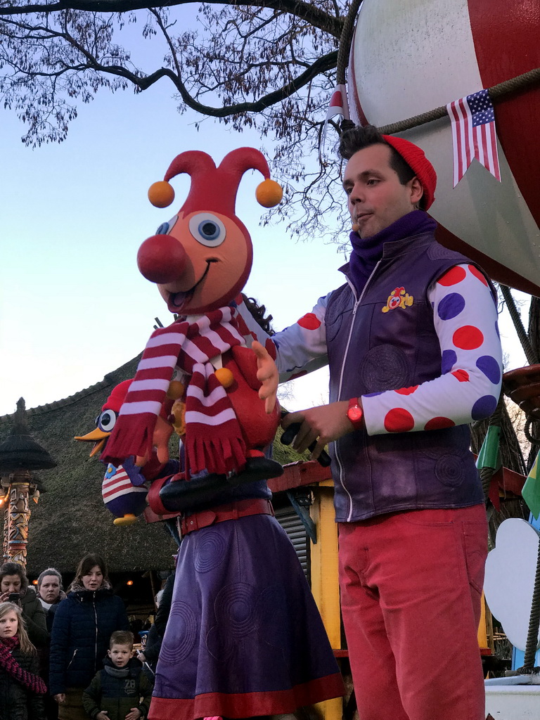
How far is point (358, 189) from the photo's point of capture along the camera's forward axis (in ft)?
6.61

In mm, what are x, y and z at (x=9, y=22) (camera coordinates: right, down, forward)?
(-2459, -3182, 7379)

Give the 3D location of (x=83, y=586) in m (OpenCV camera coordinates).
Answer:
(-1.26, 1.53, 5.26)

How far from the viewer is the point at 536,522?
3.26m

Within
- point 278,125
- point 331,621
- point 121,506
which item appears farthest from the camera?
point 278,125

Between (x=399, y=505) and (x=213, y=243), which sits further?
(x=213, y=243)

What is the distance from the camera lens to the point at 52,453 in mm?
16266

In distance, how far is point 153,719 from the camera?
1983 mm

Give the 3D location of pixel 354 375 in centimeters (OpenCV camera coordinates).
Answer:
(21, 4, 194)

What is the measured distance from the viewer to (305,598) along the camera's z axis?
7.16 ft

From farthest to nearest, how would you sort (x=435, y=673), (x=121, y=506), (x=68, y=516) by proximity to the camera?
1. (x=68, y=516)
2. (x=121, y=506)
3. (x=435, y=673)

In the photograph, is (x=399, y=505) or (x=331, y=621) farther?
(x=331, y=621)

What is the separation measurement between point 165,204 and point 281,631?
1.19m

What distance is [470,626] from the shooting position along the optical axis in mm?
1669

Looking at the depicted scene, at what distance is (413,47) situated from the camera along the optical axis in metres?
2.23

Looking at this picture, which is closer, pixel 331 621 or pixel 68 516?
pixel 331 621

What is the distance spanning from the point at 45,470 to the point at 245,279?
1457 cm

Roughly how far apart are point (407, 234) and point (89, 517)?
41.3 feet

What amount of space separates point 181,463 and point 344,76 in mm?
1444

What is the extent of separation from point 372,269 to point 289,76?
5616 mm

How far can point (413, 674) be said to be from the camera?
165 cm

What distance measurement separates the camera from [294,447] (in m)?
1.72

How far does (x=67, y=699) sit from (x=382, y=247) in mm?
4207
